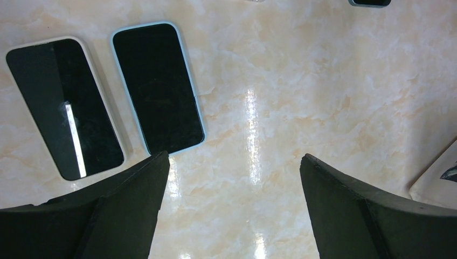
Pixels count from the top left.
The remaining forward travel before the fingers are even with the phone near (146,44) is 157 millimeters.
The left/right displacement of the phone near (146,44) relative to the tool tip is 95 millimeters left.
The range from the camera to the light blue case near (164,21) is 260 millimeters.
Lining my fingers up with the light blue case near (164,21) takes a sideways move of 77 millimeters left.
